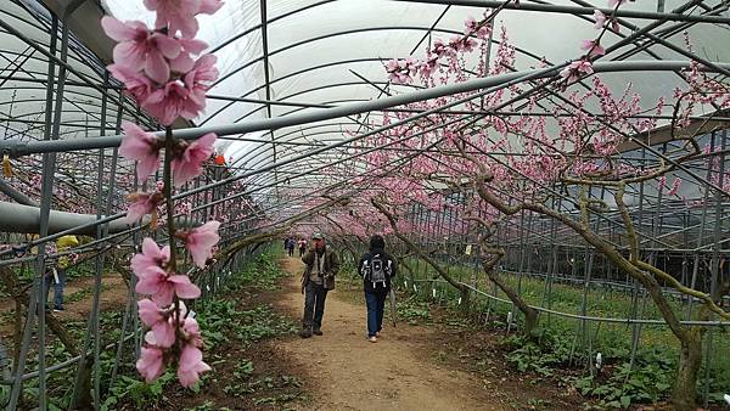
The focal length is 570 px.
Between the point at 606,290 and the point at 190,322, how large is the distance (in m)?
15.3

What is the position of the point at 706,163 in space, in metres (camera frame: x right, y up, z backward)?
(4.39, 0.54, -7.38)

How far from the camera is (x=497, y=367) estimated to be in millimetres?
6305

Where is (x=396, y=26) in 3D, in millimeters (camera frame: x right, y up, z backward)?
(319, 1847, -5898)

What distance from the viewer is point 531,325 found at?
279 inches

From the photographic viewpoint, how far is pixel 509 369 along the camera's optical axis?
629 centimetres

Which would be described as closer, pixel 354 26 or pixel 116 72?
pixel 116 72

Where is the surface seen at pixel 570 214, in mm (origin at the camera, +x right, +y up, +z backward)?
(3434, -153, -9602)

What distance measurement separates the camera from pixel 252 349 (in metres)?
6.66

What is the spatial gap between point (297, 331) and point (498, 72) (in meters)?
4.57

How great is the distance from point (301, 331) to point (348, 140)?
6.40 meters

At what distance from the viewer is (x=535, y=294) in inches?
503

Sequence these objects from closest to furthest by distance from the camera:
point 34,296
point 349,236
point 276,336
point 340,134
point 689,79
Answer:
point 34,296
point 689,79
point 276,336
point 340,134
point 349,236

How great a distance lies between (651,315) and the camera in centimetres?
955

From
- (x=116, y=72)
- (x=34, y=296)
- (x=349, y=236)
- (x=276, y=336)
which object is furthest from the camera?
(x=349, y=236)

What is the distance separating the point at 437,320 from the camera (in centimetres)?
955

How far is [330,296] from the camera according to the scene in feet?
42.7

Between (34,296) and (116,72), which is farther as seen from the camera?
(34,296)

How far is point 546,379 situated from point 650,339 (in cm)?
266

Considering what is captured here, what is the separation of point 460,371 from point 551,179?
2.70 meters

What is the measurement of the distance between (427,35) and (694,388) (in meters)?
3.92

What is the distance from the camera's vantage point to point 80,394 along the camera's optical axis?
3.74 meters

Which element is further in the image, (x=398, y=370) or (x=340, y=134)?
(x=340, y=134)
